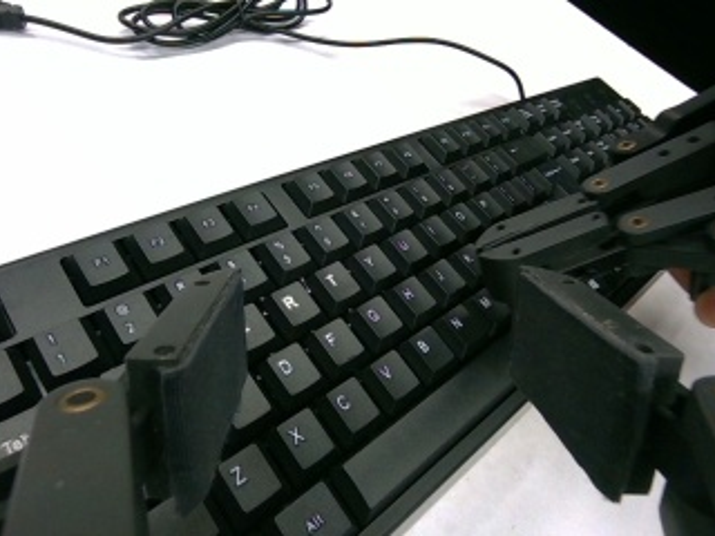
The camera is separated from the letter keys seen at (x=360, y=255) by 0.184 metres.
Of the two, the point at (x=414, y=452) and the point at (x=675, y=128), the farther is the point at (x=675, y=128).
The distance between the camera and the point at (x=137, y=246) comes out to 0.155 metres.
From the lens, the point at (x=439, y=190) is about 0.224 metres away.
From the viewpoint of this photo, the point at (x=559, y=324) is 0.086 metres away.
